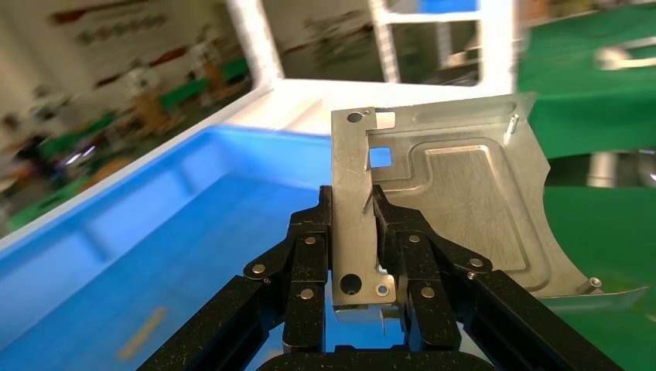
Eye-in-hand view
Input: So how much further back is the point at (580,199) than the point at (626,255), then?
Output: About 0.141 m further away.
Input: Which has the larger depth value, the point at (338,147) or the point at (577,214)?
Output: the point at (577,214)
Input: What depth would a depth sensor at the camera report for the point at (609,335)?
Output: Around 0.466 m.
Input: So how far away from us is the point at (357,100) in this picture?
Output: Maybe 0.663 m.
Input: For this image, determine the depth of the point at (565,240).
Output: Its depth is about 0.626 m.
